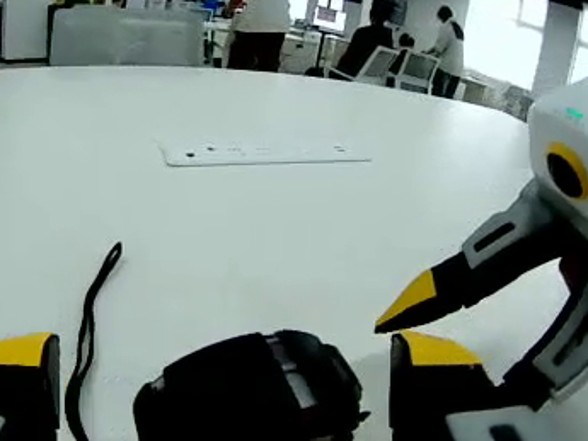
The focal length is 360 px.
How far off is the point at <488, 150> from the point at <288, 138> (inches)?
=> 21.8 inches
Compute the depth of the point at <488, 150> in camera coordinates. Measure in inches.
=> 30.6 inches
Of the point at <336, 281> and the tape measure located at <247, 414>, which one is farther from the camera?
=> the point at <336, 281>
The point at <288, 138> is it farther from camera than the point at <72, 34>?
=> no
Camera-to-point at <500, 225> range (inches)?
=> 7.1 inches
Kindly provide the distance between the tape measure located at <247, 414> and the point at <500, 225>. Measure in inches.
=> 6.5 inches
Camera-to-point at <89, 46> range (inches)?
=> 29.9 inches
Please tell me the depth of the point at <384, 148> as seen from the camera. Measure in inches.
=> 23.2 inches
